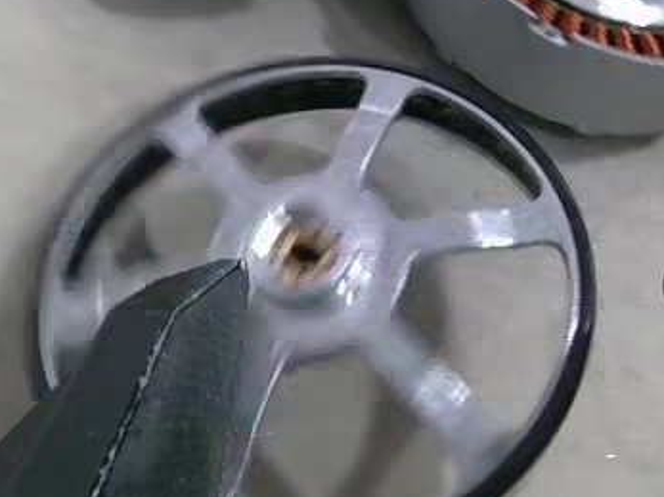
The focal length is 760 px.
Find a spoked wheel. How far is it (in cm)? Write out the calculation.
Pixel: (324, 247)
Endpoints: (139, 122), (511, 486)
Size in pixels = √((511 - 139)² + (486 - 122)²) = 520 px
Physical size ≈ 9.7 cm
Depth = focal length × physical size / size in pixels = 760 × 9.7 / 520 = 14.2 cm
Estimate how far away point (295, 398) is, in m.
0.127
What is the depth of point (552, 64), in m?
0.148
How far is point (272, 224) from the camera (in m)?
0.137
